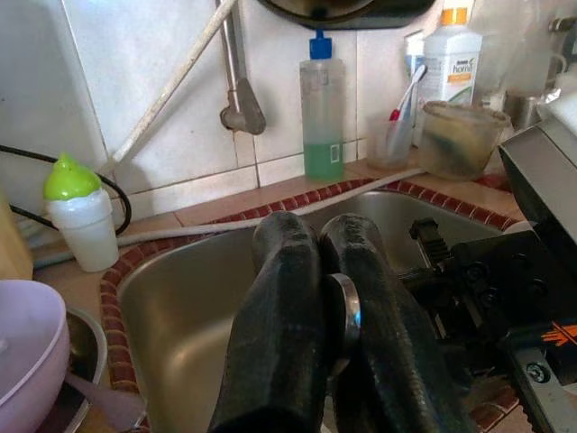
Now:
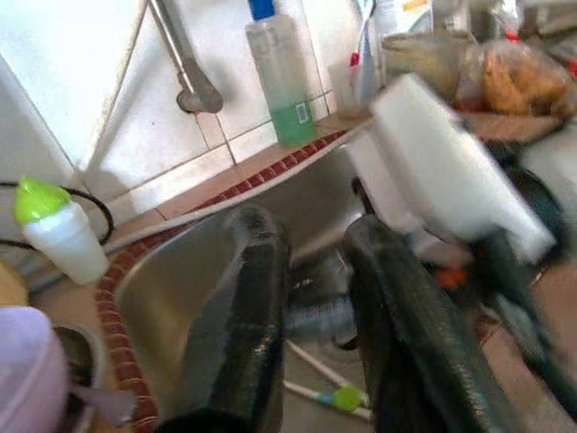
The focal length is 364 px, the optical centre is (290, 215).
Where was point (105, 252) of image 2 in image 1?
[118, 244]
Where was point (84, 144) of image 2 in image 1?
[124, 136]
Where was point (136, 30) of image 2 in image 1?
[205, 43]
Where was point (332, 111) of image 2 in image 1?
[360, 157]
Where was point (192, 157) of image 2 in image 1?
[220, 171]
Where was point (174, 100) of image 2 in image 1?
[217, 114]
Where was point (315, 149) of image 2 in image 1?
[339, 190]
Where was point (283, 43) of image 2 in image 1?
[332, 85]
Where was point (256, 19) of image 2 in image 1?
[312, 58]
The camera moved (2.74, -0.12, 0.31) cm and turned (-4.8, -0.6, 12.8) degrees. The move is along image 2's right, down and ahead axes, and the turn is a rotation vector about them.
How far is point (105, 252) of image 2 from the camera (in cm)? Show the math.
In image 1: (118, 244)
Lens distortion: small
Without the rotation = (118, 244) rotated by (4.8, 0.6, -12.8) degrees = (131, 250)
Parallax in x = 131 − 105 = 26 px
Pixels from centre = 131 − 290 = -159 px
Depth = (focal length × move right − pixels from centre × move ahead) ÷ parallax = (364 × 2.74 − (-159) × 0.31) ÷ 26 = (997.36 − (-49.29)) ÷ 26 = 1046.65 ÷ 26 = 40.3 cm
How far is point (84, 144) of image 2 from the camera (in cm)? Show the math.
In image 1: (124, 136)
Lens distortion: small
Without the rotation = (124, 136) rotated by (4.8, 0.6, -12.8) degrees = (109, 143)
Parallax in x = 109 − 84 = 25 px
Pixels from centre = 109 − 290 = -181 px
Depth = (focal length × move right − pixels from centre × move ahead) ÷ parallax = (364 × 2.74 − (-181) × 0.31) ÷ 25 = (997.36 − (-56.11)) ÷ 25 = 1053.47 ÷ 25 = 42.1 cm
